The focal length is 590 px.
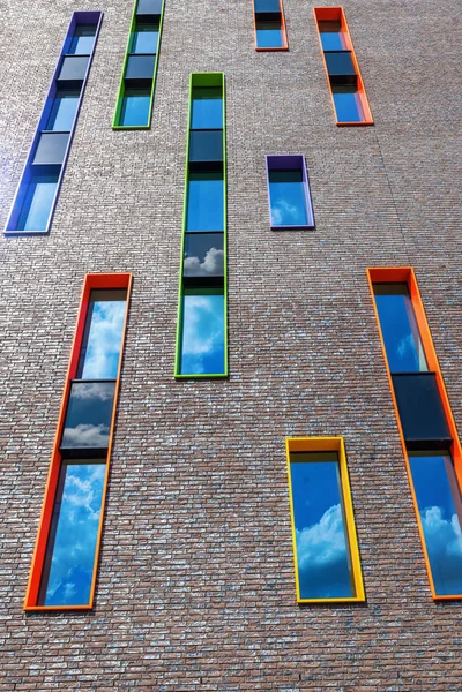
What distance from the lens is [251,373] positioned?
10734 millimetres

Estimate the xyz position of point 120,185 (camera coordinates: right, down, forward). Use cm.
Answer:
(-254, -371, 1359)

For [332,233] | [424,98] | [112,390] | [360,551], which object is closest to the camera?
[360,551]

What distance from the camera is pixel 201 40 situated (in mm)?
17547

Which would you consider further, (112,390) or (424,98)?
(424,98)

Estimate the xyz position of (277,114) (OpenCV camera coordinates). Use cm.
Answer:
(121, -601, 1530)

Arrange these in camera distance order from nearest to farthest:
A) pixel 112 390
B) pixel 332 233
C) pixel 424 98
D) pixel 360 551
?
pixel 360 551
pixel 112 390
pixel 332 233
pixel 424 98

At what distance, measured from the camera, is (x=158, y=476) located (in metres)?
9.57

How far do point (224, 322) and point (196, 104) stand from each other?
754 centimetres

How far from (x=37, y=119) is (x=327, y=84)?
7781 mm

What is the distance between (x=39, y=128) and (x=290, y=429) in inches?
402

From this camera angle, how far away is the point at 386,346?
11.4 metres

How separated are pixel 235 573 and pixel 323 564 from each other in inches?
54.6

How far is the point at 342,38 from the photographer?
59.6 ft

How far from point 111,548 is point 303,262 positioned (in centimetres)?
679

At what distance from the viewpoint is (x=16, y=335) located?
11180mm

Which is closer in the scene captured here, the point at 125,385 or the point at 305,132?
the point at 125,385

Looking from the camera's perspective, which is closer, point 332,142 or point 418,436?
point 418,436

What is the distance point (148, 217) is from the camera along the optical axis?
13.0 metres

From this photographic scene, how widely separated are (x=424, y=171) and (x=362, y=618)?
33.6ft

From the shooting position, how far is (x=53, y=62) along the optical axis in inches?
659

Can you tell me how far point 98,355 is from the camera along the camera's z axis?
11.2 m

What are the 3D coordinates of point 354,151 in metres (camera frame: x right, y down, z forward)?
(3.03, -4.79, 14.52)
